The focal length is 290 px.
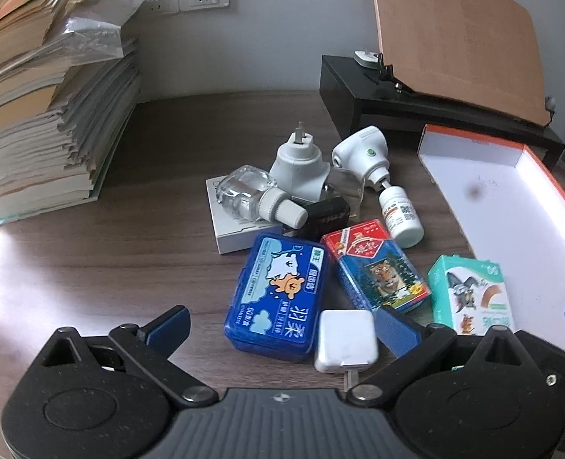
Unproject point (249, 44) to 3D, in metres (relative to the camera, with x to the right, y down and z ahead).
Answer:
(-0.057, -0.324, 0.426)

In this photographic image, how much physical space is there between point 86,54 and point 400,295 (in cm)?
32.7

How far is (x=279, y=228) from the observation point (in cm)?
23.9

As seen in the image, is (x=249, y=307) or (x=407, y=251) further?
(x=407, y=251)

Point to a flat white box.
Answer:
[227,226]

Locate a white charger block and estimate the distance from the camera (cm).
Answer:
(347, 341), 17.2 cm

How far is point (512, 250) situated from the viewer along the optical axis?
25.9 cm

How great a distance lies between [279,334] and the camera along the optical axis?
17.0 centimetres

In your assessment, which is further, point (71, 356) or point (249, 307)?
point (249, 307)

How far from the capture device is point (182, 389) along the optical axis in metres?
0.06

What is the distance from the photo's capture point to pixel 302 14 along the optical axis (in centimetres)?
39.0

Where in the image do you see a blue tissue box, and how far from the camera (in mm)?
(279, 297), 187 mm

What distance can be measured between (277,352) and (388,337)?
0.09 meters

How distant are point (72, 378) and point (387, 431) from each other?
0.08 m

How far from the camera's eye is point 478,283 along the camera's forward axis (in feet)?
0.65

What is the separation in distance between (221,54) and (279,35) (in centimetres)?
10.6

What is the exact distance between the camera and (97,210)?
28.3 cm

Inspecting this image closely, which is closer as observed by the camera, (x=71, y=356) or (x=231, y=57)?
(x=71, y=356)

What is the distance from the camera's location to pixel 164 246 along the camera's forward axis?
0.830 ft

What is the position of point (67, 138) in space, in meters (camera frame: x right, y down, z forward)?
(-0.215, -0.095, 0.219)
